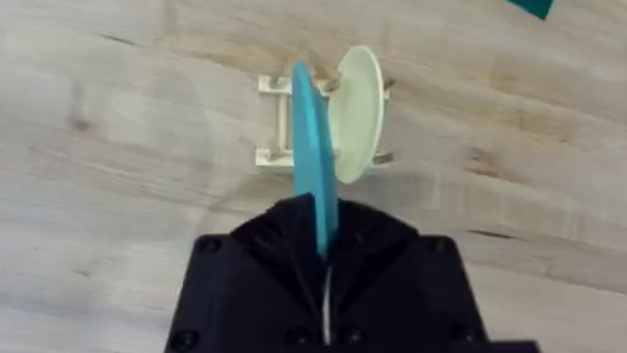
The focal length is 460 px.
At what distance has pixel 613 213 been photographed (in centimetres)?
49.6

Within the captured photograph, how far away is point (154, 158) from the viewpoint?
0.423m

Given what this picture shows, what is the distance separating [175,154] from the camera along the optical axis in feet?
1.397

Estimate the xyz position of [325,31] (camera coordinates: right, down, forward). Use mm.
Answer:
(12, -143, 454)

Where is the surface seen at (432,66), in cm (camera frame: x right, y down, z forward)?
(12.1, -11.2, 47.1)

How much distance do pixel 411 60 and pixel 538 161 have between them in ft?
0.565

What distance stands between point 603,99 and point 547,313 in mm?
239

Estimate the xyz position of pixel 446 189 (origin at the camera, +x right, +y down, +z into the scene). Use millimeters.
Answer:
(134, 13, 466)

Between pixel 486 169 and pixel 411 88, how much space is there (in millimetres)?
114

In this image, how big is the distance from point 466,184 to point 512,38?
165 millimetres

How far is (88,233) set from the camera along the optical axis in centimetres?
41.0

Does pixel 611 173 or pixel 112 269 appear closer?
pixel 112 269

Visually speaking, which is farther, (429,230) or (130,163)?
(429,230)

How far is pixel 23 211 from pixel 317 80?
286mm

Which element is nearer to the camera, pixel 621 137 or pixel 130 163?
pixel 130 163

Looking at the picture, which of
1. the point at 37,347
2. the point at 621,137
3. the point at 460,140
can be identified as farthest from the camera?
the point at 621,137

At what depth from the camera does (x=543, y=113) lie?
19.24 inches

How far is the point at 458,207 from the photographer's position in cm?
46.8

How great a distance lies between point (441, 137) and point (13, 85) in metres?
0.397

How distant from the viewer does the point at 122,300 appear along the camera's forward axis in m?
0.412

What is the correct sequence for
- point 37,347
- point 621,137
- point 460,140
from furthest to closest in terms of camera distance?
point 621,137 > point 460,140 > point 37,347

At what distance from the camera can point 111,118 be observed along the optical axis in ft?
1.372

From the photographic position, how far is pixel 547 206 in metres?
0.484
